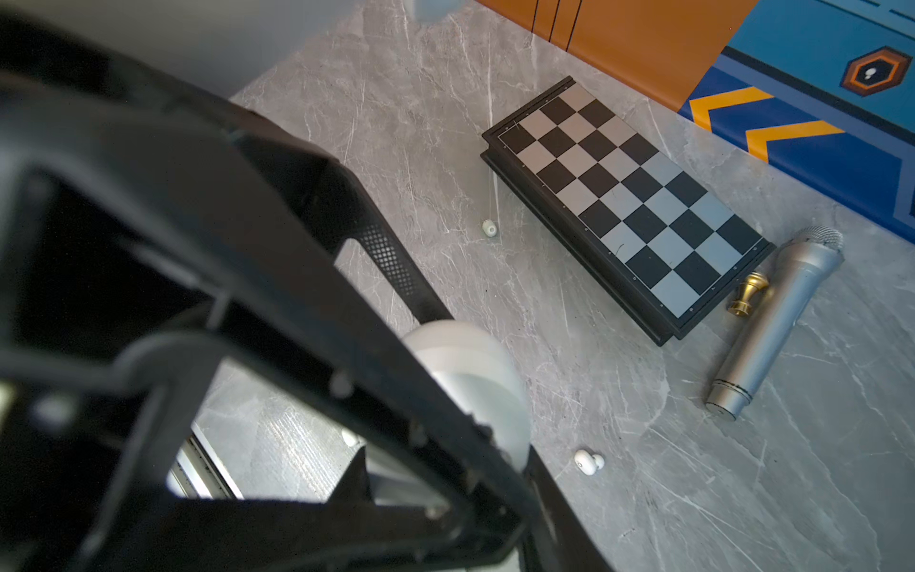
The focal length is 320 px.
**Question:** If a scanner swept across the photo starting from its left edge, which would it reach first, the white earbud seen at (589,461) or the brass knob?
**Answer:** the white earbud

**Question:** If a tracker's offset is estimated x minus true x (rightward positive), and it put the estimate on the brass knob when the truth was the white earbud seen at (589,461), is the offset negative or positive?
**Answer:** positive

